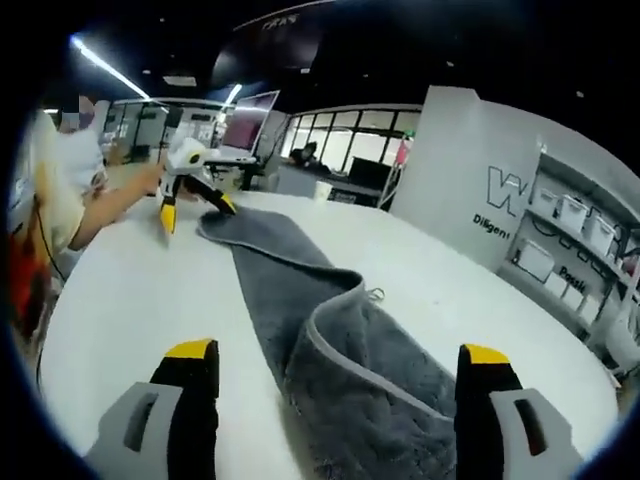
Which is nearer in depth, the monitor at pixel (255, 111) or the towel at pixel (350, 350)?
Looks like the towel.

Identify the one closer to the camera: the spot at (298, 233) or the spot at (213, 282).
Pretty sure it's the spot at (213, 282).

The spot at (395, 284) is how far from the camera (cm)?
Around 39.5 cm.

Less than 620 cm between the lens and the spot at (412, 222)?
Yep

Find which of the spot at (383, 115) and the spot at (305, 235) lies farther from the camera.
The farther one is the spot at (383, 115).

